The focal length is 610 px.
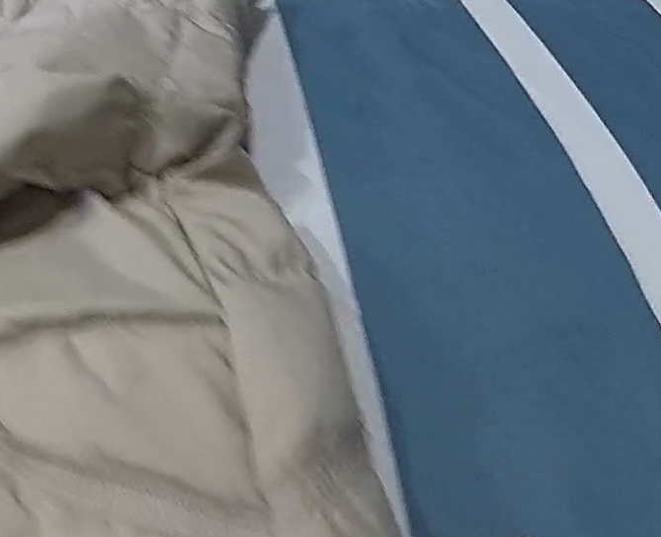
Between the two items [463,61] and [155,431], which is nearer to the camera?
[155,431]

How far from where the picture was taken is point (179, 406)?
5.83 inches

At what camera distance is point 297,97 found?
0.276 m

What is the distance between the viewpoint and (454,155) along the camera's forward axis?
0.803 feet

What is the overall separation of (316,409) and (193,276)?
57 millimetres

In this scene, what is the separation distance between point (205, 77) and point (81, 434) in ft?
0.447

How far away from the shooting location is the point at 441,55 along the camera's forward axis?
28.9 cm

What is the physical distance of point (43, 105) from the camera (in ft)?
0.587

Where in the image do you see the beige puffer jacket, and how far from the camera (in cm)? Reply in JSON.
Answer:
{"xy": [47, 379], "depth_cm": 15.4}

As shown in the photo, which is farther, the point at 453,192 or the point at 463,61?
the point at 463,61

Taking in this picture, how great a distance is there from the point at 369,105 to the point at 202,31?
81 millimetres

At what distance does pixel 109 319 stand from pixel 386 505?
0.309 feet

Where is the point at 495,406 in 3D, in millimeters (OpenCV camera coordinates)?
(51, 41, 179)

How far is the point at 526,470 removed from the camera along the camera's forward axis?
165mm

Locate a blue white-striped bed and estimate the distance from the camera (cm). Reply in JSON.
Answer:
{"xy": [530, 259], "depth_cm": 21.1}

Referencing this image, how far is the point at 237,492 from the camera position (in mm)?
134

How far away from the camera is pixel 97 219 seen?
0.193 m

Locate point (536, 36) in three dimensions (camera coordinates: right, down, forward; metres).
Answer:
(0.110, -0.128, 0.299)

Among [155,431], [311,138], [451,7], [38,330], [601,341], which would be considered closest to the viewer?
[155,431]
